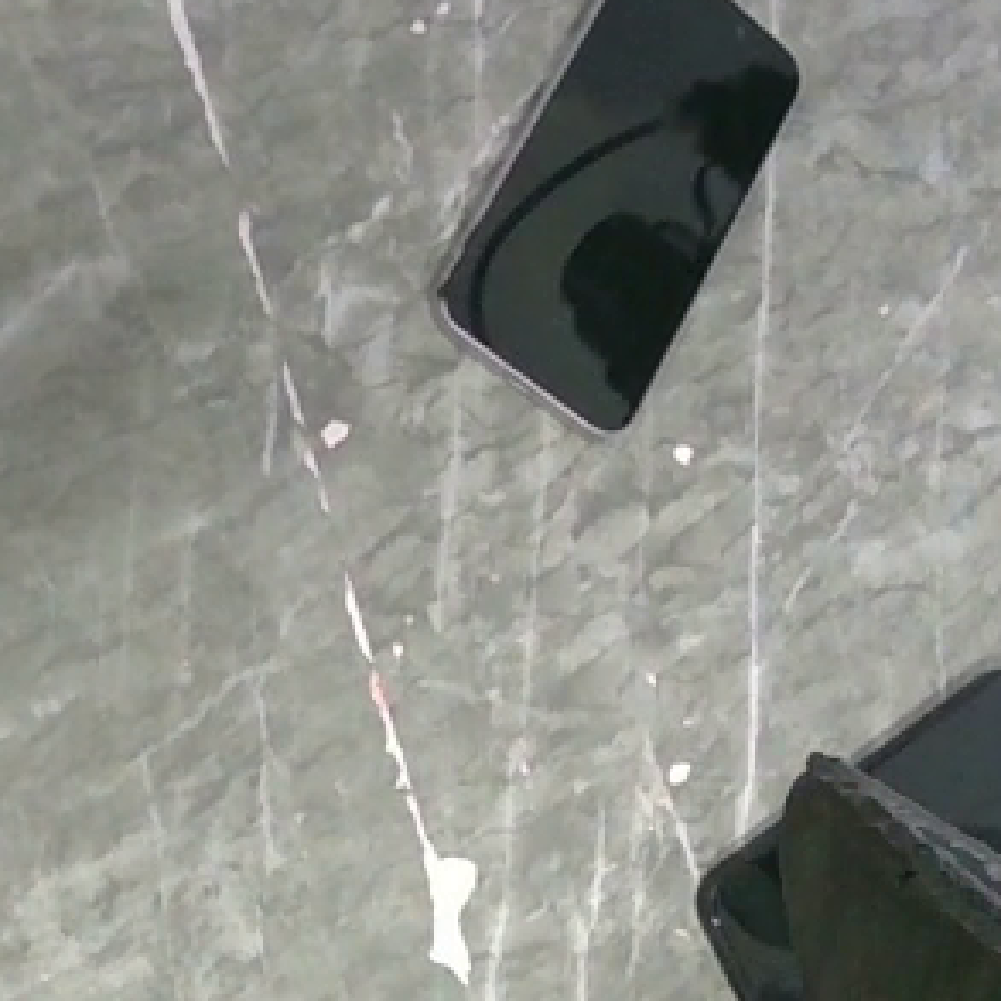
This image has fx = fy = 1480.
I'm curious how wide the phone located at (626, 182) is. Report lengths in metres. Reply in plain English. To fit around the phone located at (626, 182), the fingers should spread 0.069 metres.
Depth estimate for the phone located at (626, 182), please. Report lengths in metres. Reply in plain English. In this image, the depth of the phone located at (626, 182) is roughly 0.437 metres.
